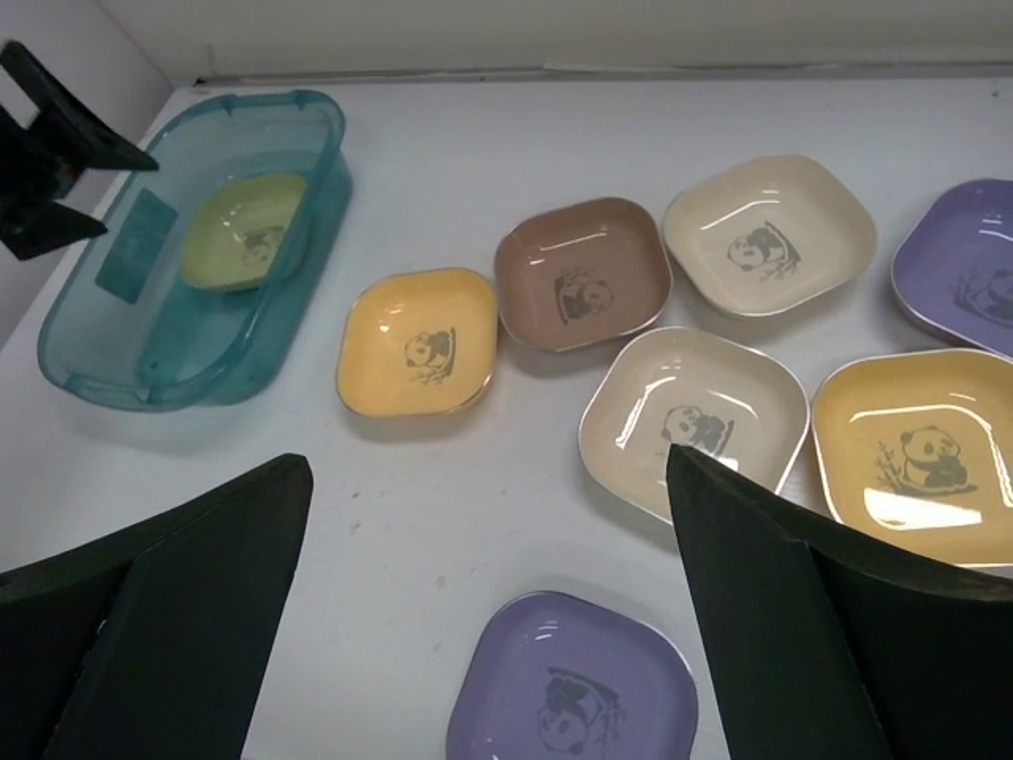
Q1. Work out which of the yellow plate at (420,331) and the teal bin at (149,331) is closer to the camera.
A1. yellow plate

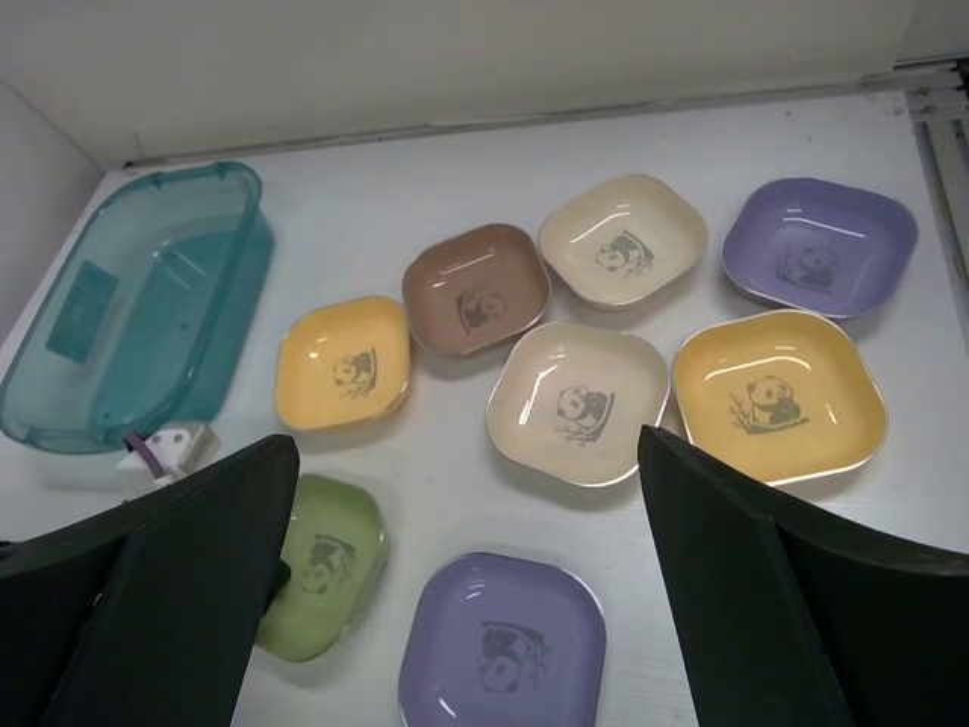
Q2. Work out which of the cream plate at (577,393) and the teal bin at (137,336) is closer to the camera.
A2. cream plate

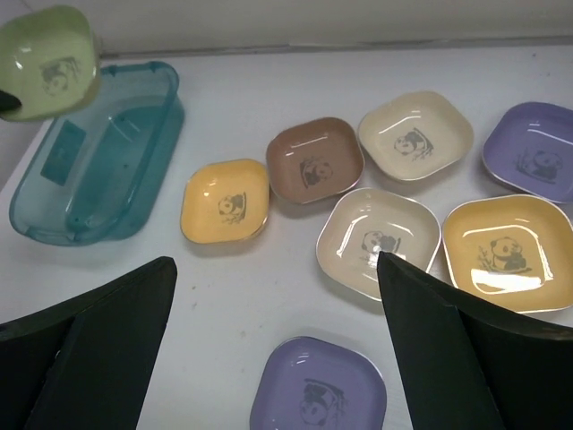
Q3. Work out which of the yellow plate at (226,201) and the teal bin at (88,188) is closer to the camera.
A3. yellow plate

